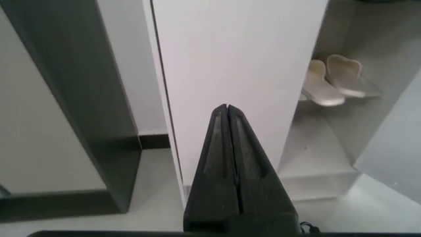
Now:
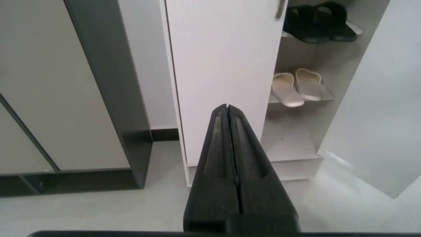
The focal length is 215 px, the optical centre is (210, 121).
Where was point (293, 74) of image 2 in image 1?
[325, 62]
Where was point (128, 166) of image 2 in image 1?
[103, 186]
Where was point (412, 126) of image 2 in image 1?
out of view
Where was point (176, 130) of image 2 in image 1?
[167, 136]
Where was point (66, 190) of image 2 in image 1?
[25, 217]
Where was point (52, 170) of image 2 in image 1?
[1, 195]
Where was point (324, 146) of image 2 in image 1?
[365, 157]
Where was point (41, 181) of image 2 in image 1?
out of view
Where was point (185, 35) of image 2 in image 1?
out of view
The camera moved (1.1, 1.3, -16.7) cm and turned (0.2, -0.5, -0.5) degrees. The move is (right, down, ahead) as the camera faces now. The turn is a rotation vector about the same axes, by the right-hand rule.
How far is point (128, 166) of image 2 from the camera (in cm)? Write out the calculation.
Same point in image 1: (103, 186)
Lens distortion: small
Corrected for the turn = (103, 186) rotated by (-0.2, 0.5, 0.5) degrees = (105, 186)
Shift in x = 105 − 128 = -23 px
Pixels from centre = 105 − 210 = -105 px
Depth = (focal length × move right − pixels from centre × move ahead) / shift = (215 × 1.1 − (-105) × (-16.7)) / (-23) = (236.5 − 1753.5) / (-23) = -1517 / (-23) = 66.0 cm
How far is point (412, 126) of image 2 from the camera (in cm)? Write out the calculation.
Same point in image 1: out of view, so can't triangulate
Depth by eye ≈ 48.2 cm
